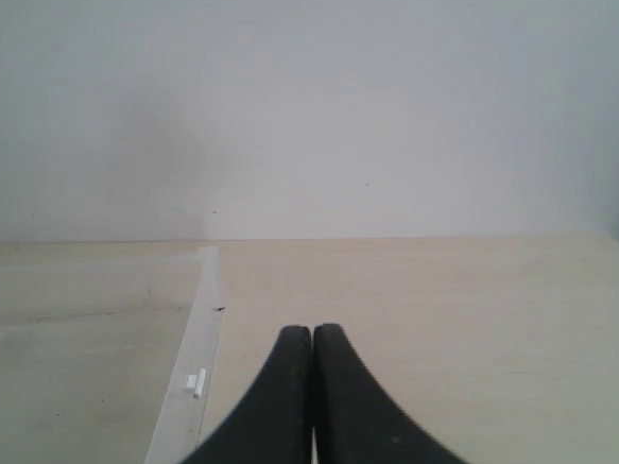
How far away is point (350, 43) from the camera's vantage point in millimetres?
583

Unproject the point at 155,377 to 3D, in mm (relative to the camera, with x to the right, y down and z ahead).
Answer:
(-133, 125, 455)

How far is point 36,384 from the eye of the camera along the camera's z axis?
0.447 metres

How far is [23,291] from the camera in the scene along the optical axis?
0.521 m

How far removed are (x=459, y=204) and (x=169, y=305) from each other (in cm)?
38.7

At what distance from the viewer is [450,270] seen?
63.1 centimetres

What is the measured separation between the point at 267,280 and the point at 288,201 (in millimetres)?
124

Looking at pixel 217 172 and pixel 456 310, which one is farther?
pixel 217 172

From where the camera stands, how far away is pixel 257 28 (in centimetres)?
57.3

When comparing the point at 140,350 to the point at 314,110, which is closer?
the point at 140,350

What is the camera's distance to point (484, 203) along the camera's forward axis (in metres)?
0.690

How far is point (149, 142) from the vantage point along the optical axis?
63.9 cm

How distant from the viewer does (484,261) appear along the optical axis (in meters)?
0.651

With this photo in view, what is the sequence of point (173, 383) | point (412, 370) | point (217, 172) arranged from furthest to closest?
1. point (217, 172)
2. point (412, 370)
3. point (173, 383)

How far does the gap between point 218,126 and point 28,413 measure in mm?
362

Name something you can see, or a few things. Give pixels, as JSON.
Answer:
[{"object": "clear box", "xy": [179, 394]}]

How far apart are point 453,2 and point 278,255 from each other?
35.6cm

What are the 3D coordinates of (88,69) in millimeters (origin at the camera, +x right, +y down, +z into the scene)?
(-252, -185, 593)
